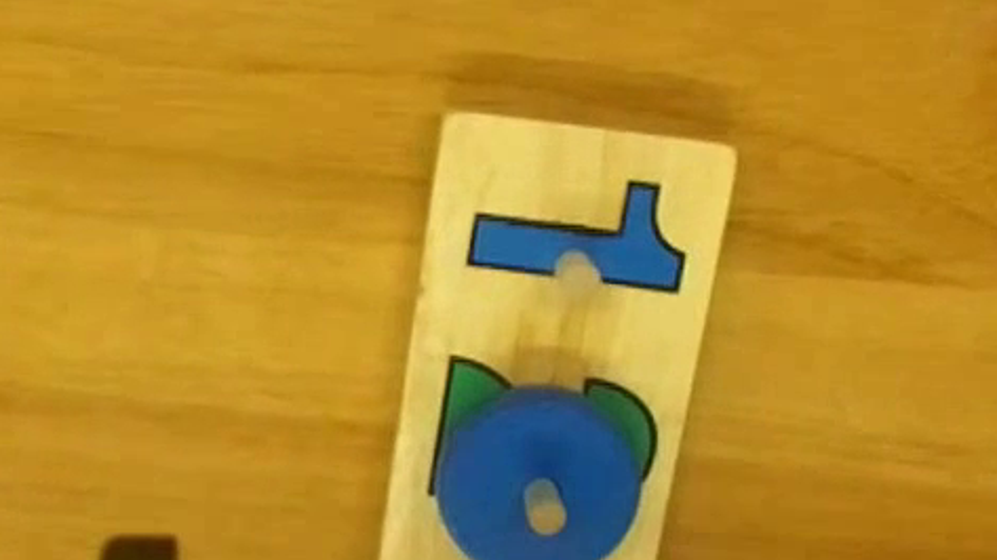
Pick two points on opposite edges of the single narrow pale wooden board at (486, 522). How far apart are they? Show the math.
Physical size: about 5.4 cm
Endpoints: (385, 503), (656, 555)
Apparent size = sqrt((656 - 385)^2 + (555 - 503)^2) = 276 px
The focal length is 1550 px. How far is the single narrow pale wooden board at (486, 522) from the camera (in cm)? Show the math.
Depth = focal length * physical size / apparent size = 1550 * 5.4 / 276 = 30.3 cm
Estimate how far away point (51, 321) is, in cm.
29.6
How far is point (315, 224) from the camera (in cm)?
28.8
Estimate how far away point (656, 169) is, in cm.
27.7
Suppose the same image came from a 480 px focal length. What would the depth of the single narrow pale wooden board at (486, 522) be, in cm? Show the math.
Depth = focal length * physical size / apparent size = 480 * 5.4 / 276 = 9.4 cm
